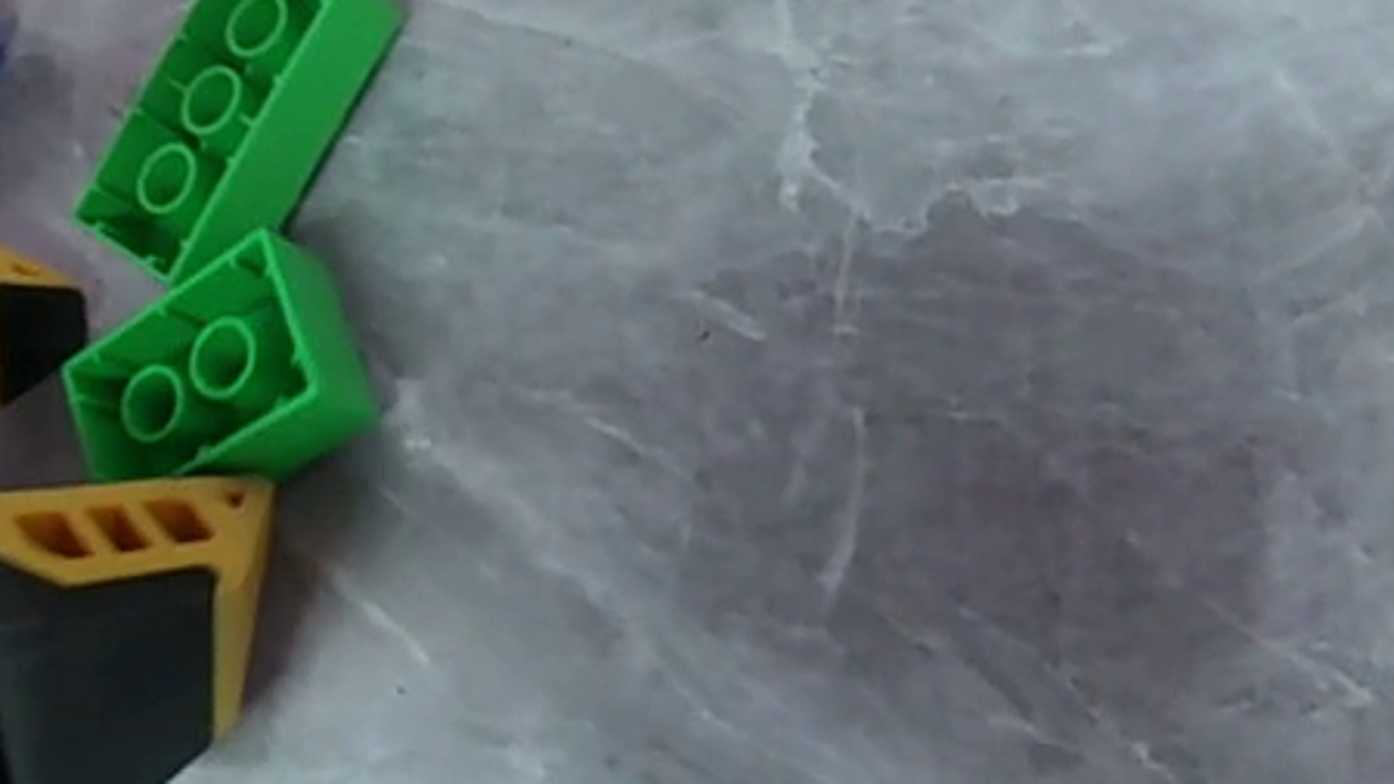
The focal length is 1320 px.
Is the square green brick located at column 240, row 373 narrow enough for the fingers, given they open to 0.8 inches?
No.
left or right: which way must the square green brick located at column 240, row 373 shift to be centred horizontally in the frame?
Right.
